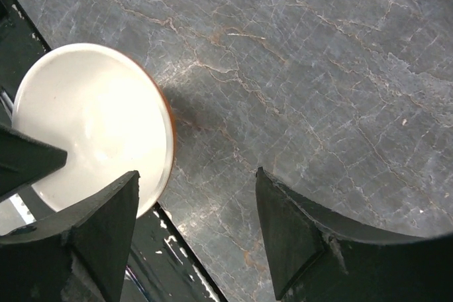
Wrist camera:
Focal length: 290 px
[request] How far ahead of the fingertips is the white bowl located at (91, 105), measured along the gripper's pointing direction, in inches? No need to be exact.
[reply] 3in.
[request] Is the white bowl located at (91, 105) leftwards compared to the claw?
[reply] Yep.
